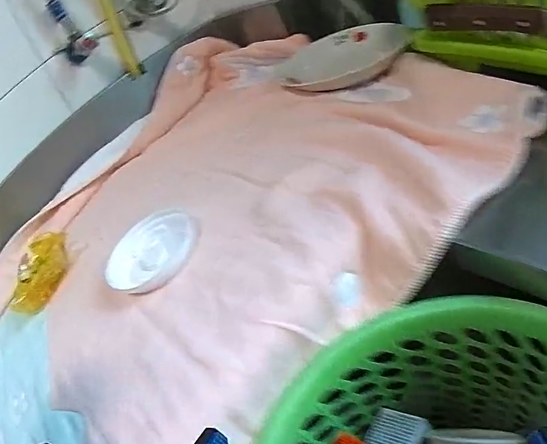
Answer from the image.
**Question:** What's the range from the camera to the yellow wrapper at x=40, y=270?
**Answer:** Close to 43 cm.

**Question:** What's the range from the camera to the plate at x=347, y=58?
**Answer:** Close to 55 cm.

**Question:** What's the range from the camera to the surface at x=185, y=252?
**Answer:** Close to 37 cm.

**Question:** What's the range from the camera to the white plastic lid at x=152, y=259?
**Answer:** Close to 38 cm.

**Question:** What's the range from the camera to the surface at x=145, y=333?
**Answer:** Close to 31 cm.

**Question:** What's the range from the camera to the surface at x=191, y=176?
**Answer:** Close to 48 cm.

